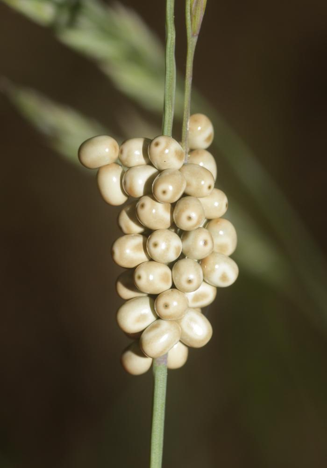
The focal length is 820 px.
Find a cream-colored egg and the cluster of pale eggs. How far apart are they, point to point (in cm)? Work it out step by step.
Cream-colored egg: pixel (111, 184), depth: about 3.7 cm
Cluster of pale eggs: pixel (164, 239), depth: about 3.6 cm
Difference across the image: about 0.3 cm
Depth difference = 3.7 - 3.6 = 0.1 cm
Straight-line distance = sqrt(difference across the image^2 + depth difference^2) = sqrt(0.3^2 + 0.1^2) = 0.3 cm
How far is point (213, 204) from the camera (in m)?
0.038
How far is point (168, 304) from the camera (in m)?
0.036
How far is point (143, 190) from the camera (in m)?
0.037
